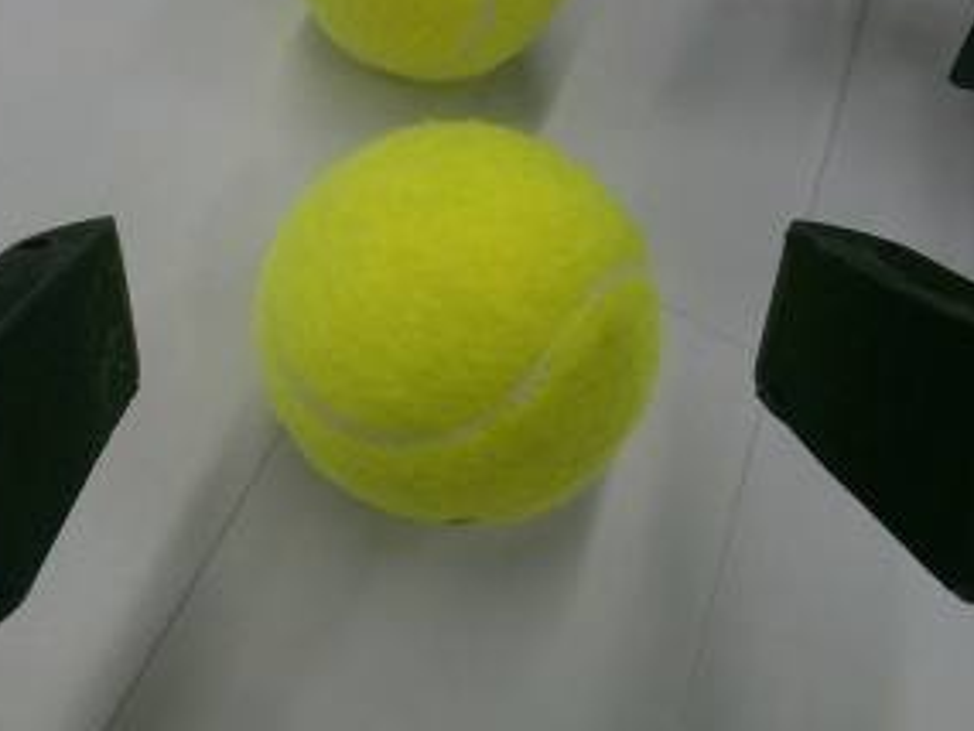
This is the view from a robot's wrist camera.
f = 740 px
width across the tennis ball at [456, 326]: 0.061 metres
